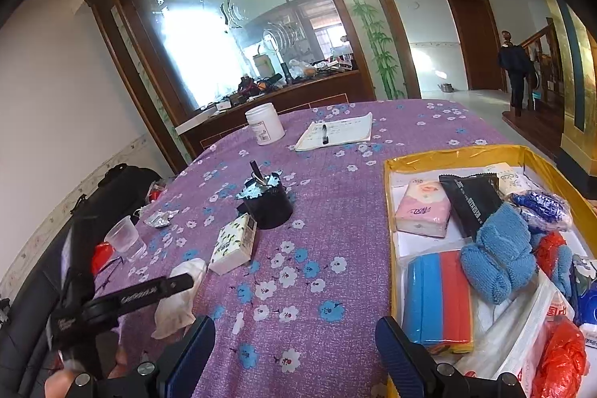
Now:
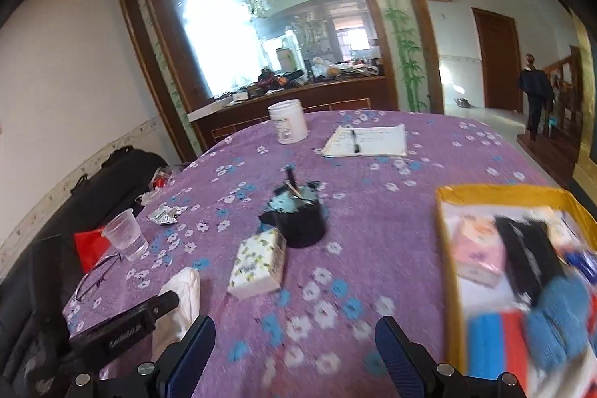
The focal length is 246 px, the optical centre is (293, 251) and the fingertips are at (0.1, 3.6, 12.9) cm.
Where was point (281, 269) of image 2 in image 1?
[251, 245]
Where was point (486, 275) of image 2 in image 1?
[431, 227]
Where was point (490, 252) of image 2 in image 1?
[434, 206]
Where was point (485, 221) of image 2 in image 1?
[431, 181]
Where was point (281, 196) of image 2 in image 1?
[250, 186]
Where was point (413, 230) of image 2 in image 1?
[369, 201]
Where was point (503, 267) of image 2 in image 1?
[446, 217]
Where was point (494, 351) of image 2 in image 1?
[430, 287]
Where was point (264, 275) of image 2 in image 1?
[235, 249]
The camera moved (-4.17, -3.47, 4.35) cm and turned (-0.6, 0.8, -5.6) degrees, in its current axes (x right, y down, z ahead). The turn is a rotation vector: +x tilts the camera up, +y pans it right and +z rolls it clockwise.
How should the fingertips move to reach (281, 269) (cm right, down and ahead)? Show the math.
Same point in image 1: (251, 245)
Lens distortion: small
With the camera's turn undone = (251, 245) rotated by (0.6, -0.8, 5.6) degrees = (248, 238)
Parallax in x = 248 - 281 = -33 px
Pixels from centre = 248 - 293 = -45 px
Depth = (focal length × move right - pixels from centre × move ahead) / parallax = (246 × (-4.17) - (-45) × 4.35) / (-33) = (-1025.82 - (-195.75)) / (-33) = -830.07 / (-33) = 25.2 cm
Right of the camera = (x - centre x) × depth / focal length = (281 - 293) × 25.2 / 246 = -1.2 cm
Down from the camera = (y - centre y) × depth / focal length = (269 - 251) × 25.2 / 246 = 1.8 cm
Offset = (right, down, depth) - fingertips = (-1.2, 1.8, 25.2) - (0.1, 3.6, 12.9) = (-1.3, -1.8, 12.3) cm
Would closing now pinch that exact spot? no
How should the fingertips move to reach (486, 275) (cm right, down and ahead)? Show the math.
Same point in image 1: (431, 227)
Lens distortion: too large to triangulate
Estimated depth ≈ 17.4 cm
Right of the camera ≈ 17.8 cm
Down from the camera ≈ 2.2 cm
Offset = (right, down, depth) - fingertips = (17.8, 2.2, 17.4) - (0.1, 3.6, 12.9) = (17.7, -1.4, 4.5) cm
Would closing now pinch that exact spot? no
